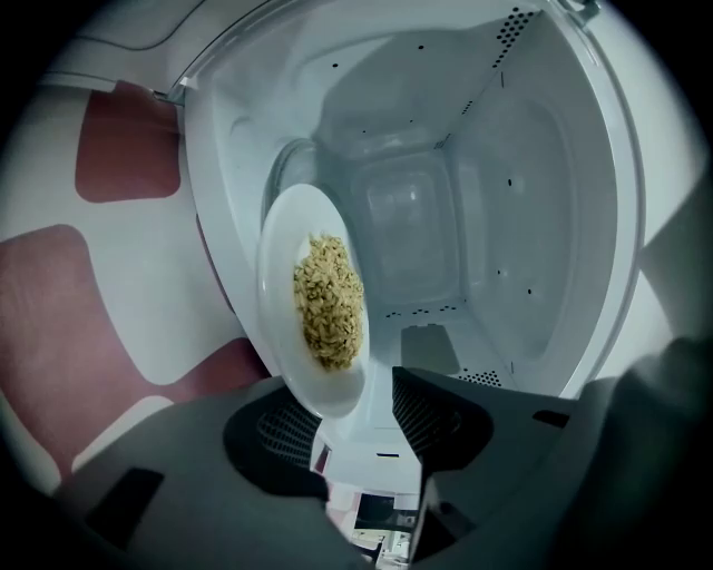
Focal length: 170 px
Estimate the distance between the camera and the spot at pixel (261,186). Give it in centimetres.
7.7
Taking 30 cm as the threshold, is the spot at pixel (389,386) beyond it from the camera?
Nope
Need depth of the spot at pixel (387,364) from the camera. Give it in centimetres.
20.4
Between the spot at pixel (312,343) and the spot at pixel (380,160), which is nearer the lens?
spot at pixel (312,343)
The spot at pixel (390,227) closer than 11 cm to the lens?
Nope
